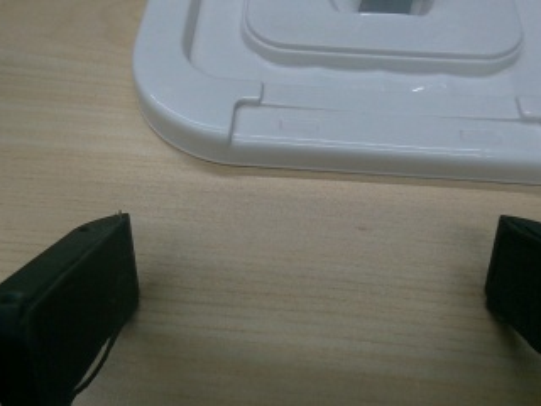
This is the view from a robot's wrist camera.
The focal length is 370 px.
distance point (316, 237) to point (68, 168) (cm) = 8.0
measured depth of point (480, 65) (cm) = 12.0
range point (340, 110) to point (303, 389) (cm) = 7.7
